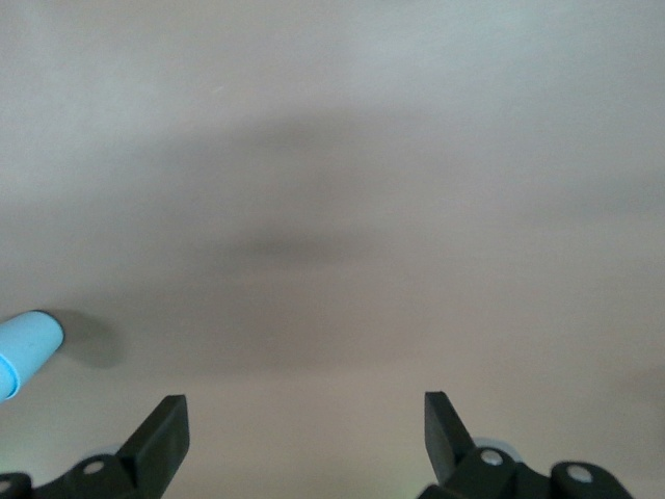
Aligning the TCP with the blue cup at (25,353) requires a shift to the left.
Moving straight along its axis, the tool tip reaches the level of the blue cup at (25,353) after 11 in.
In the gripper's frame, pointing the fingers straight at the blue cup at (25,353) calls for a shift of 13 in left and 3 in down.
